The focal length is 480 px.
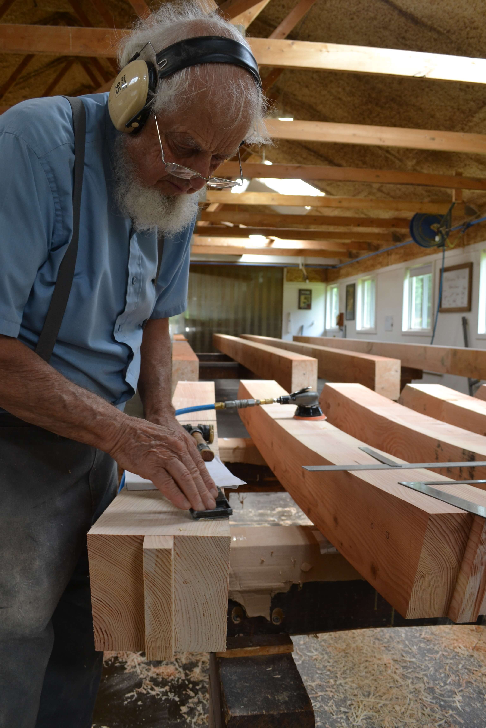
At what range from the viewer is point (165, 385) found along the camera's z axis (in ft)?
5.03

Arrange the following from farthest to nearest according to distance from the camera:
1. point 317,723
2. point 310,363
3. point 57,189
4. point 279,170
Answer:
point 279,170, point 310,363, point 317,723, point 57,189

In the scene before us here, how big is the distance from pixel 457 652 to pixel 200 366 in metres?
2.77

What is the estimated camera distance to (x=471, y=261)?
6.74 metres

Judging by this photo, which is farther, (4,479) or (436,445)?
(436,445)

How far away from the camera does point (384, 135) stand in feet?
14.9

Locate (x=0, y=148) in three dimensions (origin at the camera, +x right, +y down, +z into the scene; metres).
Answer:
(-0.47, -0.42, 0.94)

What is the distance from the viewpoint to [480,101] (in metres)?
5.11

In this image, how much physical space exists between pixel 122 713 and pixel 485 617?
1330mm

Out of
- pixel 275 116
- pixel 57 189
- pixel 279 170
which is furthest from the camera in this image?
pixel 275 116

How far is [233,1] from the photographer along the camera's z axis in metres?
3.37

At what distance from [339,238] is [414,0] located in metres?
4.90

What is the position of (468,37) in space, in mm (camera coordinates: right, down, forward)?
(2161, -3131, 4598)

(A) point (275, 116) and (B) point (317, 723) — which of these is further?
(A) point (275, 116)

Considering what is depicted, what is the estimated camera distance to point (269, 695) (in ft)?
3.15

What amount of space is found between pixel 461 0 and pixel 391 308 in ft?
17.7

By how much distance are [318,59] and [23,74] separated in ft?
18.4

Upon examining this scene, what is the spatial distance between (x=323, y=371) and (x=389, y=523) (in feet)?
8.74

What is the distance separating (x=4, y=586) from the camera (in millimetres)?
982

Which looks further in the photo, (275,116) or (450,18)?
(275,116)

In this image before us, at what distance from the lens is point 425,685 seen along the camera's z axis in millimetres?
1753

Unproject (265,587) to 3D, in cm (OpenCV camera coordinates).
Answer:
(5, 53, 114)

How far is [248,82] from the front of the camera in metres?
1.09
